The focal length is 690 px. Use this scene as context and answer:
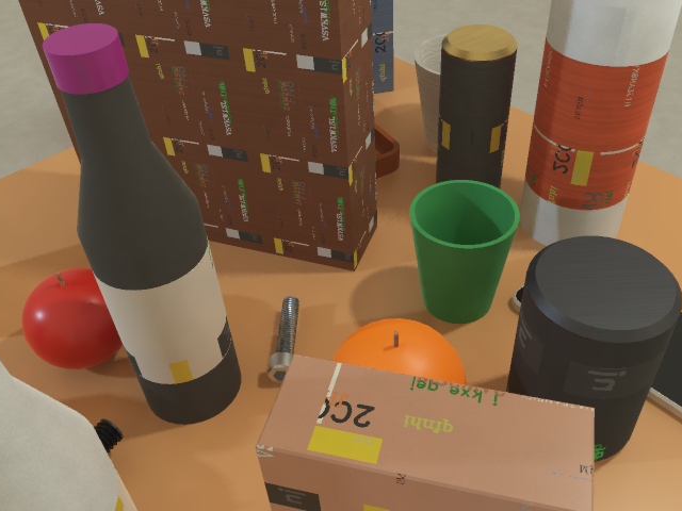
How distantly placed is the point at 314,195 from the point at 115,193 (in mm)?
179

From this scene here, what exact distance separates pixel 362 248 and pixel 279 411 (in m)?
0.30

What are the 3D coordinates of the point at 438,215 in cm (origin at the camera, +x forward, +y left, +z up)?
(46.2, -6.6, 2.7)

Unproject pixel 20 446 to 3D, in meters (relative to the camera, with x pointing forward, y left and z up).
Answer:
(0.214, 0.099, -0.059)

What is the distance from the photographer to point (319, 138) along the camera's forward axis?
437mm

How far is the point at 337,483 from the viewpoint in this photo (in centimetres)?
21.4

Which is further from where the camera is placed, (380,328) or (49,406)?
(380,328)

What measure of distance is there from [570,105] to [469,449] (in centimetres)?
29.8

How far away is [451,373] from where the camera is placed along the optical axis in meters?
0.36

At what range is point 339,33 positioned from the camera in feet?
1.26

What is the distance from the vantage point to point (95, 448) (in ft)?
0.80

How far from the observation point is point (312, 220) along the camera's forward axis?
1.598ft

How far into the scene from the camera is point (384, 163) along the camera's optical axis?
1.920 feet

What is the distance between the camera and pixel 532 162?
49.3cm

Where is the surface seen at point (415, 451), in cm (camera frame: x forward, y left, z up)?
(20.7, -2.2, -5.9)

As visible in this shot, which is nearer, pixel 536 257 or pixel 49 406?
pixel 49 406

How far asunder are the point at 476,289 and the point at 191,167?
0.22 meters

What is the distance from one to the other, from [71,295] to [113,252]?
0.376 ft

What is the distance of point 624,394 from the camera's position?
33.7 centimetres

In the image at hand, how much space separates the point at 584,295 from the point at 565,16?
18.4 cm
